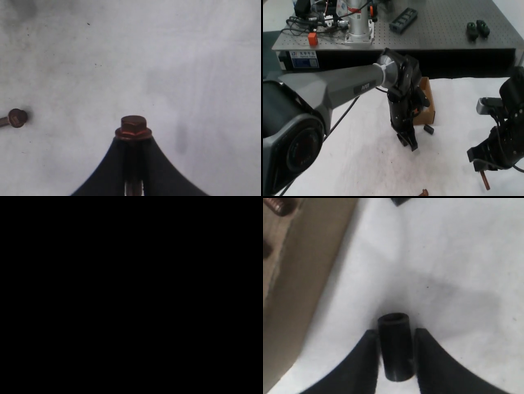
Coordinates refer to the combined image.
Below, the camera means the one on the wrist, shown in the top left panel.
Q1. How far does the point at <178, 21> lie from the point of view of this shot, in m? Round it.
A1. About 0.20m from the camera.

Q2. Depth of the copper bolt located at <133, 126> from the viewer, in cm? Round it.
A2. About 10cm from the camera.

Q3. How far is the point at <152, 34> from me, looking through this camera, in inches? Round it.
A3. The camera is 8in from the point at <152, 34>.

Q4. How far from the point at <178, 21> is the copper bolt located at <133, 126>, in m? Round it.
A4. approx 0.13m

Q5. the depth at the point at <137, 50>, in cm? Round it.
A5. Somewhere near 20cm.

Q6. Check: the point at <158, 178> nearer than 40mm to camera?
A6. No

